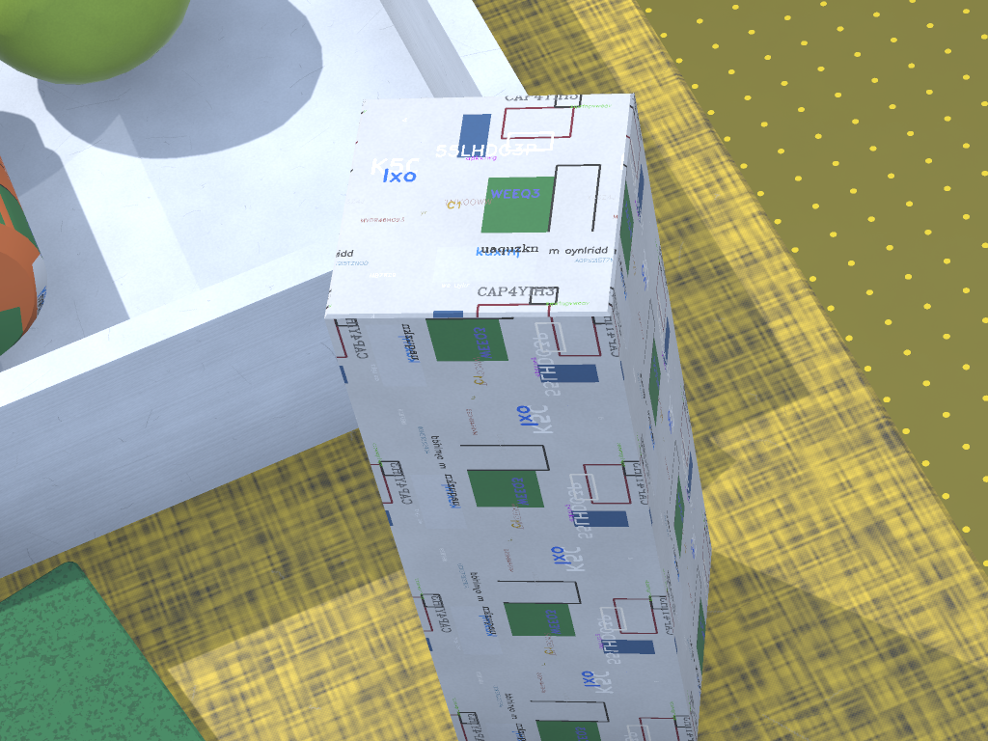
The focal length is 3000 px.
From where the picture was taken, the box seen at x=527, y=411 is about 73.0cm away.
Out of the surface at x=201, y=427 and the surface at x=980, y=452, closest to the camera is the surface at x=201, y=427.
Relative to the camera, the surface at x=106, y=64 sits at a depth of 101.7cm.
